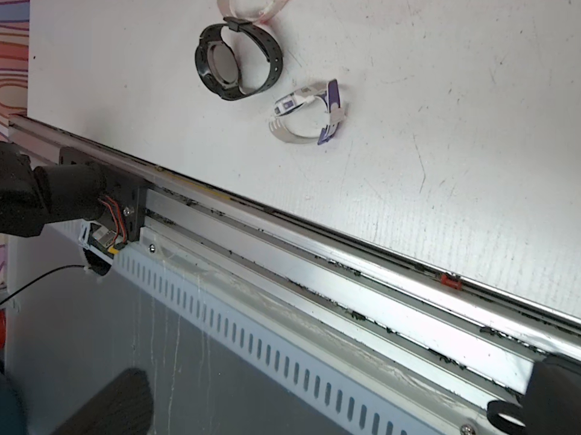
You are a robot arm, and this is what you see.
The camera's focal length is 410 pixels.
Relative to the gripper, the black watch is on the left.
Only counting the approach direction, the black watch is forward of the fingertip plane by 27.4 cm.
